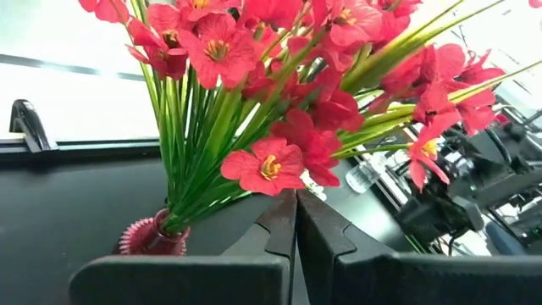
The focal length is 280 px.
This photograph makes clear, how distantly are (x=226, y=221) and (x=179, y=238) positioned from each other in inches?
8.25

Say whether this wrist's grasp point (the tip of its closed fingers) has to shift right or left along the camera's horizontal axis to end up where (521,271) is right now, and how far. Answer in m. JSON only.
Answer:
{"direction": "right", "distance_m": 0.022}

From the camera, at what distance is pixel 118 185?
13.85 inches

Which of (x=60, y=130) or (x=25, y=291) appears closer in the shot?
(x=25, y=291)

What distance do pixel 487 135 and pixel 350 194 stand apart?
321 mm

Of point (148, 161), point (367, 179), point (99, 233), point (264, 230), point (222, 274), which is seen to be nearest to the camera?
point (222, 274)

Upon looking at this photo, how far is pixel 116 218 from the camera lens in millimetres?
325

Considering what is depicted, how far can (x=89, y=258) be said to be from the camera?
0.281m

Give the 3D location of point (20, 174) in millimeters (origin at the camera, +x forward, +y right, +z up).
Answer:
(296, -274, -21)

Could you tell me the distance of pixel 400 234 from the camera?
0.711m

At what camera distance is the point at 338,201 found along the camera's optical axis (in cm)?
64.0

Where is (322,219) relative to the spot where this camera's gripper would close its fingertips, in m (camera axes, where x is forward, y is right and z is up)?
(-0.033, 0.004, 0.001)

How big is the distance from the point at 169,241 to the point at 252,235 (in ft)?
0.543

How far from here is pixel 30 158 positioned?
1.008 ft

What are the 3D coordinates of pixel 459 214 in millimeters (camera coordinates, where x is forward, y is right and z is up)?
(467, 321, -103)

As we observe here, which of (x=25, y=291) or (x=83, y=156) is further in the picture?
(x=83, y=156)

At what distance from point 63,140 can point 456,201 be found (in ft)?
1.944

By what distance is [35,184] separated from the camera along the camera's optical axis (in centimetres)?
29.7

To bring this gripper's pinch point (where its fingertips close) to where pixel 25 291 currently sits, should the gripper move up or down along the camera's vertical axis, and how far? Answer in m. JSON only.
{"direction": "down", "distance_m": 0.101}

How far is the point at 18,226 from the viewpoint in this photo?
0.265m

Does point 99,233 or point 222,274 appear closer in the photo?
point 222,274

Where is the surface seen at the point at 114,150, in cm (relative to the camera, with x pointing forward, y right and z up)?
(37.5, -21.7, 0.6)

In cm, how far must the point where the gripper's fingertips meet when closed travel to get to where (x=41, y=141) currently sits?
33.7

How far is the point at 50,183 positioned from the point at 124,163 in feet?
0.285

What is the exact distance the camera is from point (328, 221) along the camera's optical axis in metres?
0.075

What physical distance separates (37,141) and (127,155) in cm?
10.3

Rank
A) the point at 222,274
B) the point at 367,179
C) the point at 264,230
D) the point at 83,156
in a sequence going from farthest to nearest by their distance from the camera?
the point at 367,179 > the point at 83,156 > the point at 264,230 > the point at 222,274
